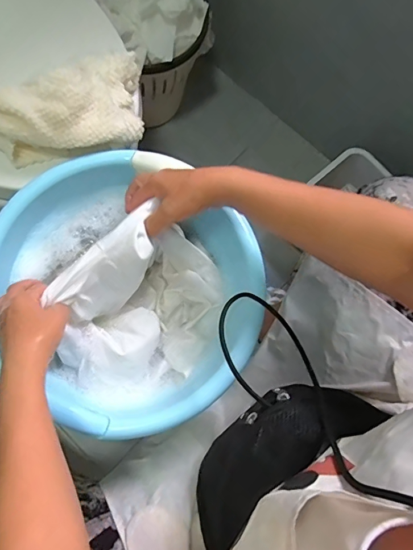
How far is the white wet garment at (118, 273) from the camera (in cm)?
50.6
